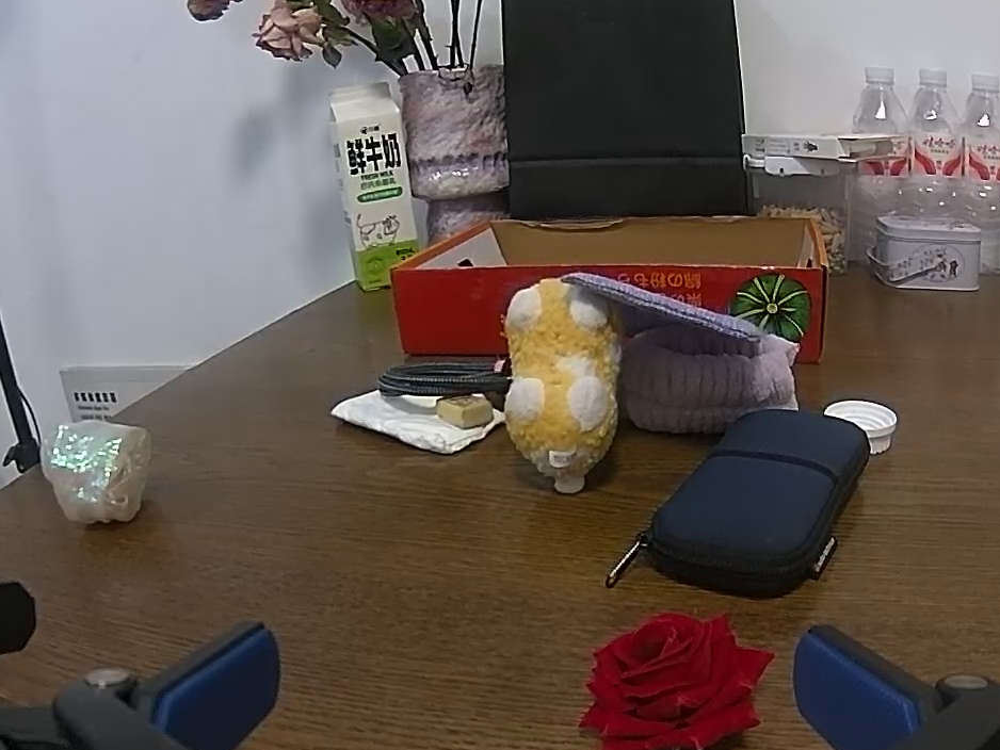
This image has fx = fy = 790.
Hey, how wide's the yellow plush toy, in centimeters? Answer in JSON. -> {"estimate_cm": 5}
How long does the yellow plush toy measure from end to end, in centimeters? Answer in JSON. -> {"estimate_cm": 11}
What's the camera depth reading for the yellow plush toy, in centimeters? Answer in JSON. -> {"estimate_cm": 38}
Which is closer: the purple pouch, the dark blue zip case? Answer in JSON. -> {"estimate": "dark blue zip case"}
